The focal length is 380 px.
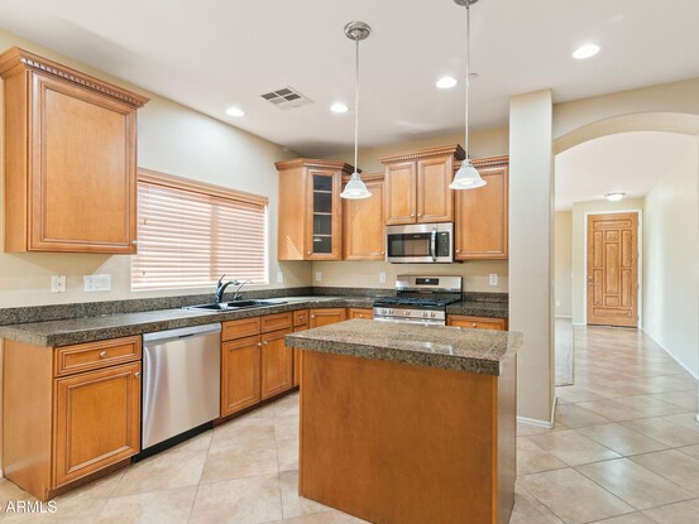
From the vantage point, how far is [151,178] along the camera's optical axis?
327 cm

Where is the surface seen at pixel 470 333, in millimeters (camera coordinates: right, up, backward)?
(677, -400, -2054)

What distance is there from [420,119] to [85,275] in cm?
317

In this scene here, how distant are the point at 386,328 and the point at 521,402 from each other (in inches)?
66.3

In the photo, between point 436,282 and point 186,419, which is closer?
point 186,419

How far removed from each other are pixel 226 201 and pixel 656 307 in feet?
23.4

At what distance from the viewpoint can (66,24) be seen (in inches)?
94.1

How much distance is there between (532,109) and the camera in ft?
9.98

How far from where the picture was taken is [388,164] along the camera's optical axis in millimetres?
4192

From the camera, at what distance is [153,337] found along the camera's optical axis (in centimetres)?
261

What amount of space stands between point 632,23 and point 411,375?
2436 mm

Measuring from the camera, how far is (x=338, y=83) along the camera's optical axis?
3041 millimetres

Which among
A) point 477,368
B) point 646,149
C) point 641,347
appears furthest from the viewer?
point 641,347

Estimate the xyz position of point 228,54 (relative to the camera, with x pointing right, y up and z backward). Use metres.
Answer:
(-0.83, 1.44, -2.66)

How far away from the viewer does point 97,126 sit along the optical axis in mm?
2610

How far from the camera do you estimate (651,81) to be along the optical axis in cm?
278

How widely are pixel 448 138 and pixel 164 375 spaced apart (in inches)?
143

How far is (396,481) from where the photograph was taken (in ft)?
5.91

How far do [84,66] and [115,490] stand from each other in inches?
113

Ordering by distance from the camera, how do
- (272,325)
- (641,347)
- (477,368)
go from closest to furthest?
(477,368)
(272,325)
(641,347)

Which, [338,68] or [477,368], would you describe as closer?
[477,368]

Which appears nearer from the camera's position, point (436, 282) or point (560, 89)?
point (560, 89)

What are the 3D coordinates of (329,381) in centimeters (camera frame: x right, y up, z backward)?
(-10, -64, -201)
